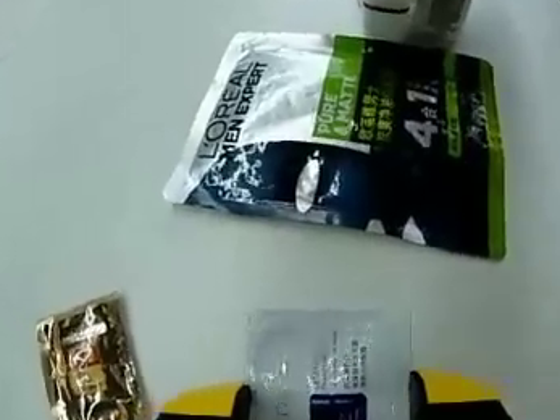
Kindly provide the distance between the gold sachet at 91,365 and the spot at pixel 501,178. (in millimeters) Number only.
216
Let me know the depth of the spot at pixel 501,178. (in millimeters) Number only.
138
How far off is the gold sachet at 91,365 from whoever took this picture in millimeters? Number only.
133
